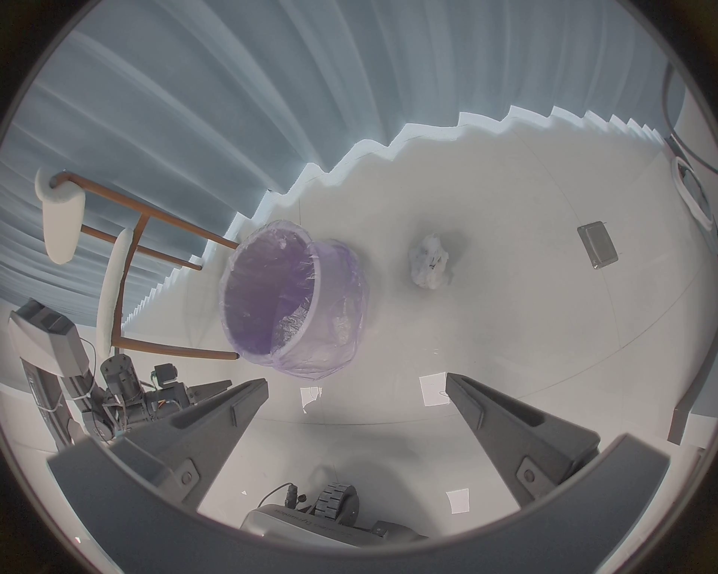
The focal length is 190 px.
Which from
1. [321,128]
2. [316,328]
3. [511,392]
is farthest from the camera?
[321,128]

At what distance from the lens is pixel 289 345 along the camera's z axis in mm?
248

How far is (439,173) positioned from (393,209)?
7.13 inches

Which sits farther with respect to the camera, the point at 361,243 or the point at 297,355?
the point at 361,243

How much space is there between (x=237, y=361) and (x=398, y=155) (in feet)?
2.953

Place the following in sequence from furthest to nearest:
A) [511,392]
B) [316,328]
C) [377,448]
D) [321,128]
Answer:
[321,128] > [377,448] > [511,392] > [316,328]

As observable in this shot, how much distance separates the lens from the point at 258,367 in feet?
1.834

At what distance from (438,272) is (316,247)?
0.841ft

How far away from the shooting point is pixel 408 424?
14.66 inches

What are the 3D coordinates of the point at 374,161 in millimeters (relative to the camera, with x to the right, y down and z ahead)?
(59, -425, 585)

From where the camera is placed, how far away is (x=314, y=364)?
28.7 cm

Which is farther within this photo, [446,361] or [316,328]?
[446,361]

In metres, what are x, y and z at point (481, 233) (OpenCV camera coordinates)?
(0.304, -0.132, 0.415)

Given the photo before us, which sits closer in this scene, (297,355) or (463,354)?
(297,355)

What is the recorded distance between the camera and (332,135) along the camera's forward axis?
0.502 meters

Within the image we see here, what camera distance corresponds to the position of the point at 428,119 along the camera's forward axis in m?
0.482

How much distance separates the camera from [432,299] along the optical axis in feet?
1.396

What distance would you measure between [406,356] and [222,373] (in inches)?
27.20

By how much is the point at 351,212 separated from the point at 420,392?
518mm

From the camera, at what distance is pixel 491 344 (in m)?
0.355

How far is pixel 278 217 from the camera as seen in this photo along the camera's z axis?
0.686 m

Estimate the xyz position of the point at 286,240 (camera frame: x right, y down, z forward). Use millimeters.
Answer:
(-125, -82, 323)

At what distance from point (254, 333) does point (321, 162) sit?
534mm
